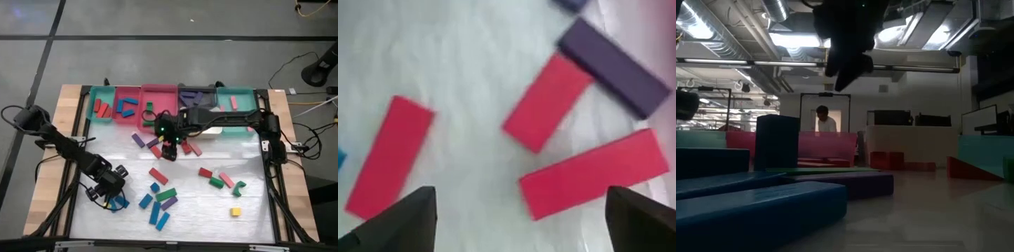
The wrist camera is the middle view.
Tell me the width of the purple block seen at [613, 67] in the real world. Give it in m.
Approximately 0.025 meters
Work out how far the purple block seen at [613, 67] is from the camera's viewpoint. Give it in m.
Approximately 0.225 meters
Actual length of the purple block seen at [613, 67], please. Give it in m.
Approximately 0.073 meters
